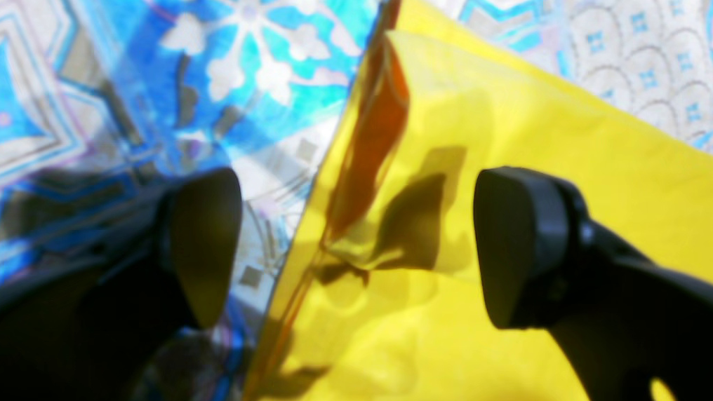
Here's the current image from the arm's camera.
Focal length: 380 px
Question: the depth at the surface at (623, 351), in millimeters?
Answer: 64 millimeters

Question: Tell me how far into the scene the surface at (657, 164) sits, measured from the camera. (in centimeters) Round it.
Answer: 19 centimeters

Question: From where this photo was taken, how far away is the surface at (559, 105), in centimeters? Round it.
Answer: 17 centimeters

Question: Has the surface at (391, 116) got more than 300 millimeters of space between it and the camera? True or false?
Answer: False

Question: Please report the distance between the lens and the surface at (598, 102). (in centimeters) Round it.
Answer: 18 centimeters

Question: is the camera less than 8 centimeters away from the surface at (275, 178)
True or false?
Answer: False

